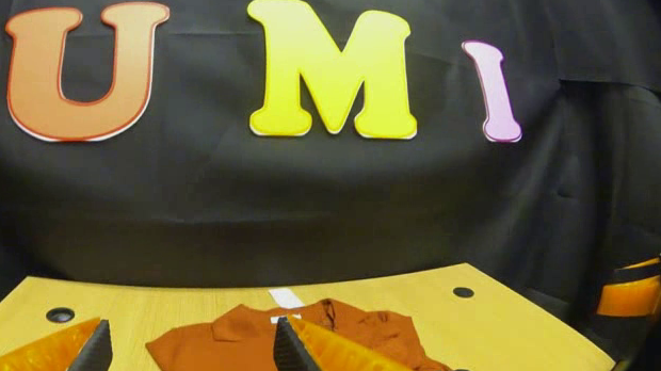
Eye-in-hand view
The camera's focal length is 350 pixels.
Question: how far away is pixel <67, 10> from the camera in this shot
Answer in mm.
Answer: 417

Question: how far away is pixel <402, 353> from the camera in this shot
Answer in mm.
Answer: 477

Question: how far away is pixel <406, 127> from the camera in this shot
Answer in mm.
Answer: 728

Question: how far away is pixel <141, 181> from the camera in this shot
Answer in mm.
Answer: 544

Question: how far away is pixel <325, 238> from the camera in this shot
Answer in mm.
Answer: 720

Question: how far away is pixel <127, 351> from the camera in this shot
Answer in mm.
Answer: 359

